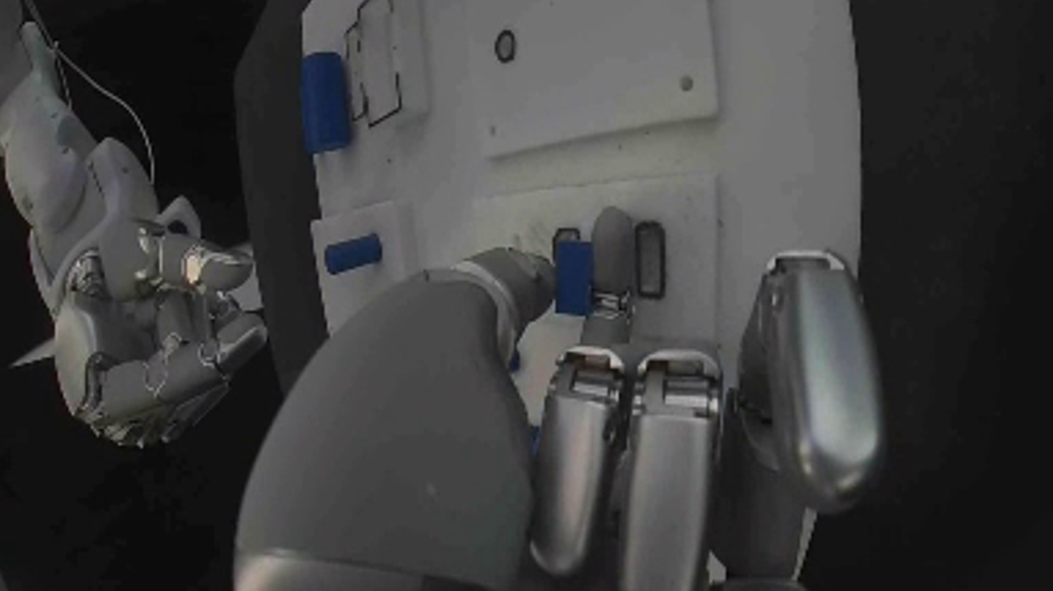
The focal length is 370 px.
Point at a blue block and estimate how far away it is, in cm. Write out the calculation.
Position in the image: (325, 92)
Edge pixels: (322, 53), (328, 149)
Span in the image = sqrt((328 - 322)^2 + (149 - 53)^2) = 96 px
Physical span ≈ 5.9 cm
Distance = focal length * physical span / span in the image = 370 * 5.9 / 96 = 22.7 cm
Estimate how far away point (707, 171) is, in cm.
12.0
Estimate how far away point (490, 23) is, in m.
0.156
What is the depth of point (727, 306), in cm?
12.5
